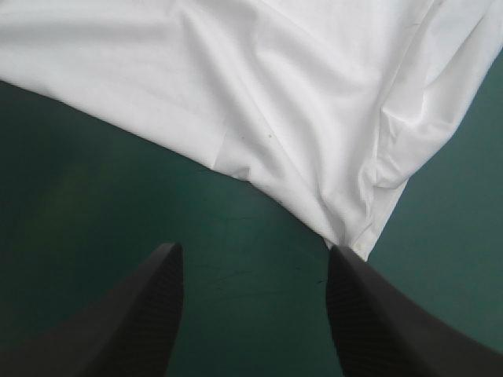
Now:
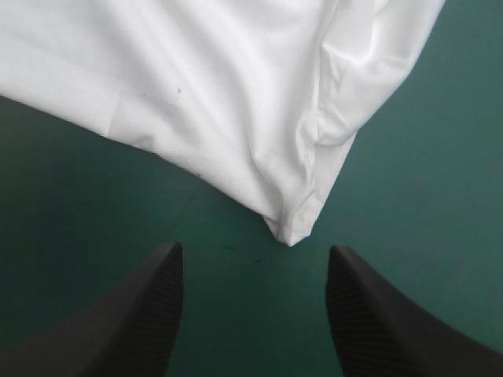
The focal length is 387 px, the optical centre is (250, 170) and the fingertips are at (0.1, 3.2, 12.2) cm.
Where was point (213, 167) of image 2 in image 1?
[292, 197]
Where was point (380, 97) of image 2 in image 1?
[428, 152]
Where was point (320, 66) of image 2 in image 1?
[379, 125]
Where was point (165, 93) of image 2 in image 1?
[259, 137]
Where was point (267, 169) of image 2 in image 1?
[333, 203]
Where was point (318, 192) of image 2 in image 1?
[374, 227]
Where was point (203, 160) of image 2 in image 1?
[284, 191]
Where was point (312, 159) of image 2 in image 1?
[371, 197]
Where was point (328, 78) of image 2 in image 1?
[386, 134]
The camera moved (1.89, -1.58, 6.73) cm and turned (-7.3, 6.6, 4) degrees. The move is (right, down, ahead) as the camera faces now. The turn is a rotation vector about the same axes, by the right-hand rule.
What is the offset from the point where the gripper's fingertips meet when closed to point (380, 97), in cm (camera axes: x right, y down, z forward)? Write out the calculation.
In image 1: (428, 152)
Lens distortion: small
Without the rotation = (428, 152) rotated by (7.3, -6.6, -4) degrees = (375, 93)
Disparity in x = 375 - 380 = -5 px, too small to triangulate
Estimated depth ~ 22.4 cm
Right of the camera = (x - centre x) * depth / focal length = (380 - 250) * 22.4 / 387 = 7.5 cm
Down from the camera = (y - centre y) * depth / focal length = (97 - 170) * 22.4 / 387 = -4.2 cm
From the fingertips = (right, down, depth) - fingertips = (7.5, -4.2, 22.4) - (0.1, 3.2, 12.2) = (7.4, -7.4, 10.2) cm
Between the fingers? no
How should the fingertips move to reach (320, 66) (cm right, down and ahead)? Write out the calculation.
In image 1: (379, 125)
Lens distortion: small
Without the rotation = (379, 125) rotated by (7.3, -6.6, -4) degrees = (328, 69)
Disparity in x = 328 - 320 = 8 px, too small to triangulate
Estimated depth ~ 23.1 cm
Right of the camera = (x - centre x) * depth / focal length = (320 - 250) * 23.1 / 387 = 4.2 cm
Down from the camera = (y - centre y) * depth / focal length = (66 - 170) * 23.1 / 387 = -6.2 cm
From the fingertips = (right, down, depth) - fingertips = (4.2, -6.2, 23.1) - (0.1, 3.2, 12.2) = (4.1, -9.4, 10.9) cm
Between the fingers? no
